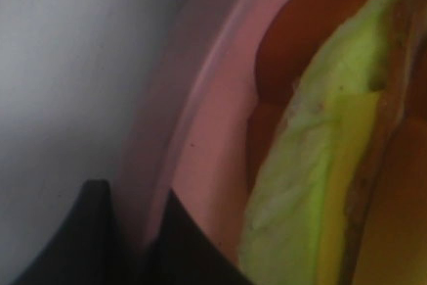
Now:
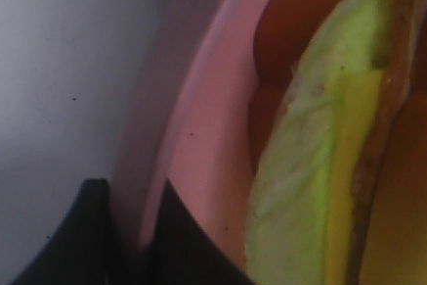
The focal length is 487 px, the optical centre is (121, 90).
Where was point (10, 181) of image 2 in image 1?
out of view
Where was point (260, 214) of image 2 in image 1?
moved
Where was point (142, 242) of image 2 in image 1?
on the gripper
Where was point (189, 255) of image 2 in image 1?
on the gripper
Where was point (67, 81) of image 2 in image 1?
out of view
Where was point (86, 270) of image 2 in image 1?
on the gripper
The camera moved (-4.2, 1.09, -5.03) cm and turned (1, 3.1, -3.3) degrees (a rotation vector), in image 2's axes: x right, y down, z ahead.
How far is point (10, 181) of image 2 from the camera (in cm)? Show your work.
Same point in image 1: out of view, so can't triangulate
Depth by eye ~ 20.4 cm
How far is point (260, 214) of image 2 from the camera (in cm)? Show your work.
Same point in image 1: it moved, so can't triangulate
Depth by eye ~ 12.4 cm
